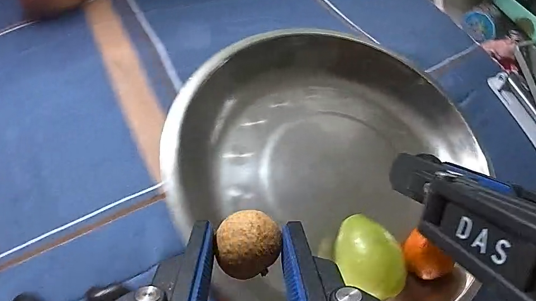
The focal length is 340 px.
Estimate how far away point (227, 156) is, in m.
0.224
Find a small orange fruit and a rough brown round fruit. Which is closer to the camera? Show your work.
Small orange fruit: pixel (425, 255), depth ≈ 17.6 cm
Rough brown round fruit: pixel (249, 244), depth ≈ 11.0 cm
Comparison: 11.0 < 17.6
Answer: rough brown round fruit
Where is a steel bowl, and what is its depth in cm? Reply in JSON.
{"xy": [293, 105], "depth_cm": 25.7}
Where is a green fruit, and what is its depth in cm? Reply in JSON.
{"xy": [369, 263], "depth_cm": 16.1}
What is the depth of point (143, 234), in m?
0.187
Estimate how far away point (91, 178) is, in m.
0.201
